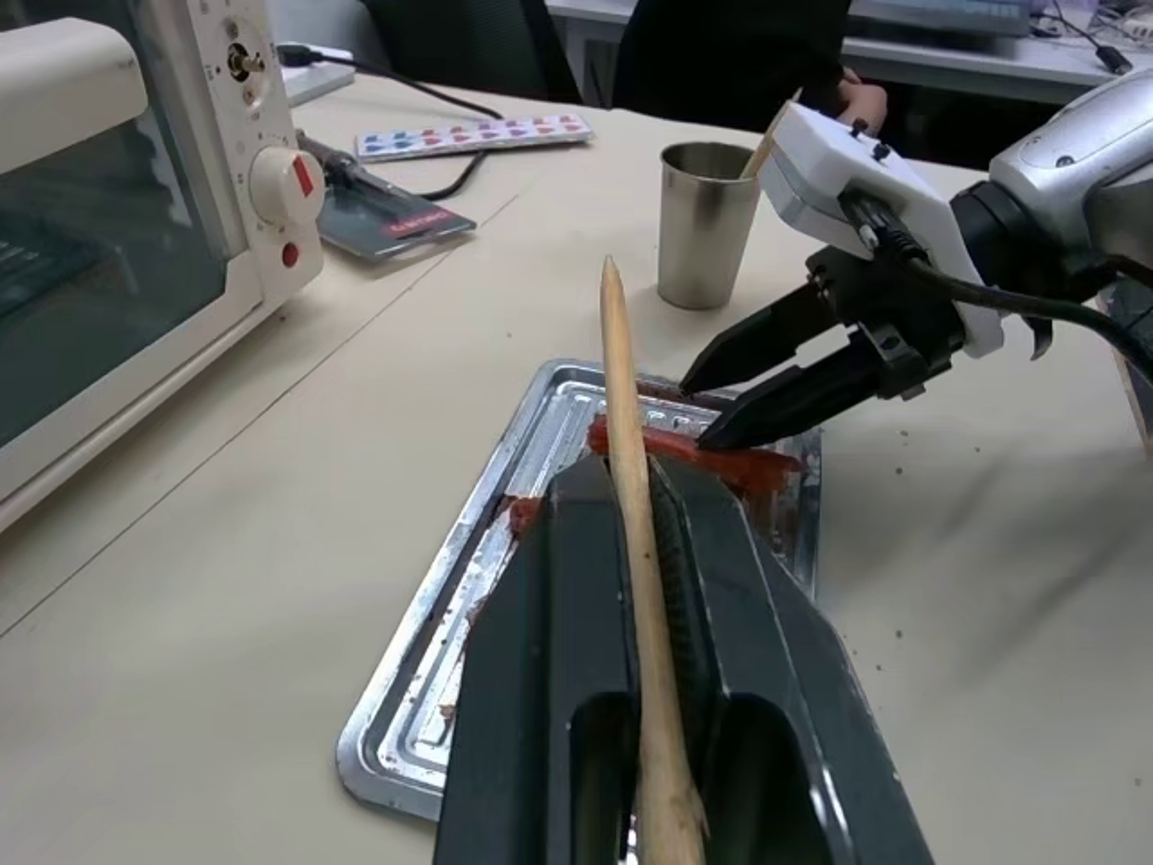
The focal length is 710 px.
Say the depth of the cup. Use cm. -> Approx. 41.1 cm.
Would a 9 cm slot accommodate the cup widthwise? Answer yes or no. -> Yes.
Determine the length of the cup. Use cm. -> Approx. 11.2 cm.
